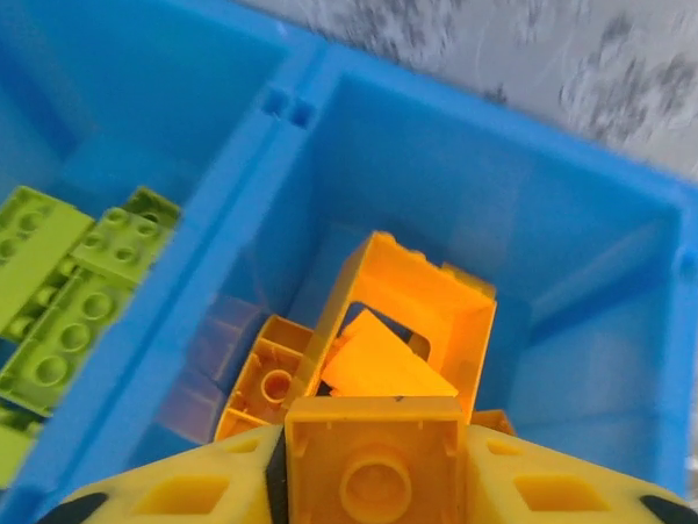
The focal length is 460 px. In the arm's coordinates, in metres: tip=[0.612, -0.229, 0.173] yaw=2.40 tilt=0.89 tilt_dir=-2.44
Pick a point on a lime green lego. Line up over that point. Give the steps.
Lime green lego: pixel (38, 374)
Going straight down, the gripper lands at: (372, 451)
Offset right in the image: about -0.126 m
Offset up in the image: about 0.037 m
Image right, in the arm's axes = (cos(yaw), sin(yaw)) = (cos(2.40), sin(2.40)) = (-0.737, 0.675)
Image up, in the arm's axes = (-sin(yaw), cos(yaw)) = (-0.675, -0.737)
Move = offset right * image right + offset up * image up = -0.126 * (-0.737, 0.675) + 0.037 * (-0.675, -0.737) = (0.068, -0.112) m
Target = tip + move = (0.612, -0.229) + (0.068, -0.112) = (0.680, -0.341) m
Distance to move = sqrt(0.068^2 + (-0.112)^2) = 0.131 m
Lined up before the move (within 0.02 m)? 0.131 >= 0.02, so no
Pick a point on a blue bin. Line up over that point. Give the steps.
Blue bin: pixel (353, 145)
Going straight down, the gripper lands at: (372, 451)
Offset right in the image: about 0.001 m
Offset up in the image: about 0.127 m
Image right, in the arm's axes = (cos(yaw), sin(yaw)) = (cos(2.40), sin(2.40)) = (-0.737, 0.675)
Image up, in the arm's axes = (-sin(yaw), cos(yaw)) = (-0.675, -0.737)
Move = offset right * image right + offset up * image up = 0.001 * (-0.737, 0.675) + 0.127 * (-0.675, -0.737) = (-0.086, -0.093) m
Target = tip + move = (0.612, -0.229) + (-0.086, -0.093) = (0.526, -0.322) m
Distance to move = sqrt((-0.086)^2 + (-0.093)^2) = 0.127 m
Lined up before the move (within 0.02 m)? 0.127 >= 0.02, so no
